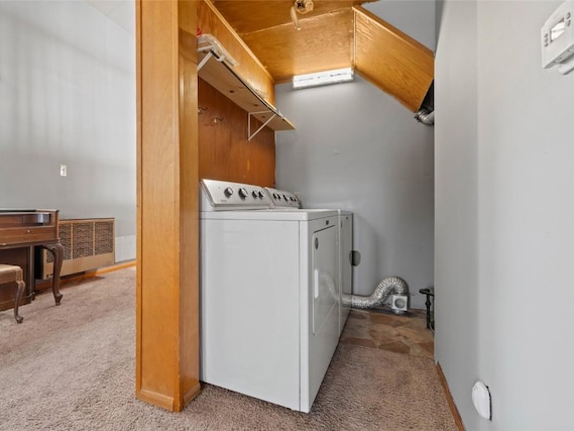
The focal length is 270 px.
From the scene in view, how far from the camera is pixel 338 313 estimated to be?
5.87 ft

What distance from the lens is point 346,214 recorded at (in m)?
2.13

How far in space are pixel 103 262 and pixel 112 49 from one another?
9.74 ft

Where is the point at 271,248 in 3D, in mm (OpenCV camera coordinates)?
(-74, 156, 1238)

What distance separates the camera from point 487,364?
889 mm

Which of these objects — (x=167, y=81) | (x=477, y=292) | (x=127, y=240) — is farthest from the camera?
(x=127, y=240)

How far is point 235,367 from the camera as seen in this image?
4.30 feet

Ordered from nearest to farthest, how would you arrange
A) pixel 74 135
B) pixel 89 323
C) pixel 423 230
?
pixel 89 323, pixel 423 230, pixel 74 135

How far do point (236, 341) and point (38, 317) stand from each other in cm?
202

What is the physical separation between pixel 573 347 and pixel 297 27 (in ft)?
8.03

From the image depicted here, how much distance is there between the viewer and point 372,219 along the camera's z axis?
279cm

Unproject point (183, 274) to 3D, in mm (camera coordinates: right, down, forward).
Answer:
(-484, 271, 1212)

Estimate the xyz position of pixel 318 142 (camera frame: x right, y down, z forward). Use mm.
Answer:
(338, -802, 2953)

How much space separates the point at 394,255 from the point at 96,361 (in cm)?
256

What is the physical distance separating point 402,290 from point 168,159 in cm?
233

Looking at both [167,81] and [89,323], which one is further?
[89,323]

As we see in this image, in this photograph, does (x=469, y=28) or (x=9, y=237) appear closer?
(x=469, y=28)

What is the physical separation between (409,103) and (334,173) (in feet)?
3.12

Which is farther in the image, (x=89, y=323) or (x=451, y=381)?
(x=89, y=323)

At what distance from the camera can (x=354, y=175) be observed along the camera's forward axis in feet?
9.37

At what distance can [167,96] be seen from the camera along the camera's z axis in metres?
1.19

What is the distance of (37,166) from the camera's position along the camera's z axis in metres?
2.80

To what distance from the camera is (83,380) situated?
4.50ft
